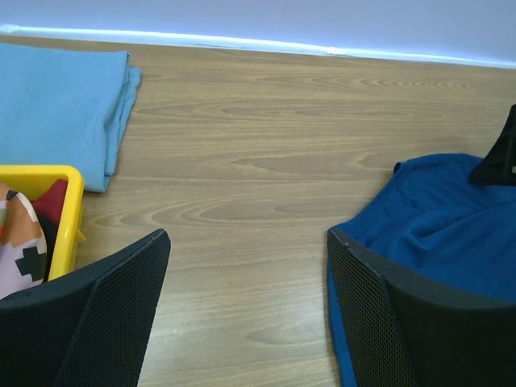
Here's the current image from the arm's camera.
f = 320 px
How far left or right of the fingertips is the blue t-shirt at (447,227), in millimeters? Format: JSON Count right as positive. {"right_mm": 267}
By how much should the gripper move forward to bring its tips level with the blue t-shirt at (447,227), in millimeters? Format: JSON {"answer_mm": 165}
